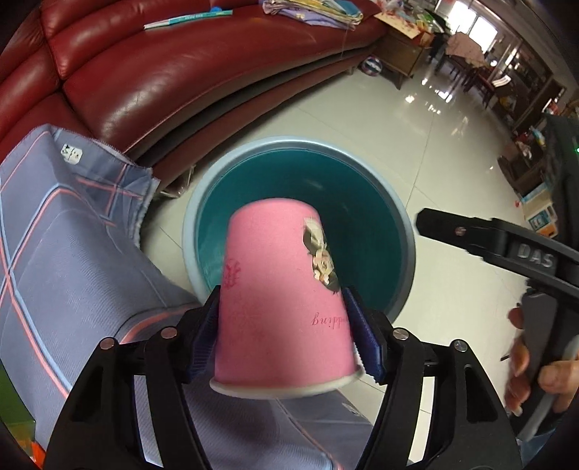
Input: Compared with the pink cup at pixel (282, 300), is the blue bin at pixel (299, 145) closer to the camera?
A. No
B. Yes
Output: A
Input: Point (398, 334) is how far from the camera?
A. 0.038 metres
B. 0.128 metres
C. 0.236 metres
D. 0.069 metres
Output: D
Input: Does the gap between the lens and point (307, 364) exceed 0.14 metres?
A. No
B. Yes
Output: A
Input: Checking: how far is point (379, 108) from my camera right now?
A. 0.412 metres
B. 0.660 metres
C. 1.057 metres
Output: C
